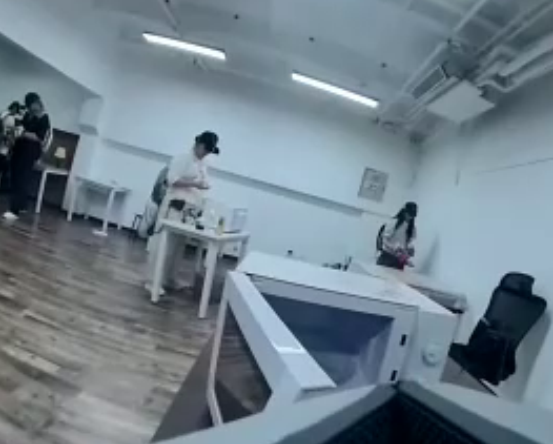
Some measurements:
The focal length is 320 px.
Q1. Compute the depth of point (123, 436) in camera coordinates. Round it.
A1. 4 feet.

Q2. Point to a microwave. Don't guess: give 'can't see it' if it isn't shown.
A2. (345, 325)

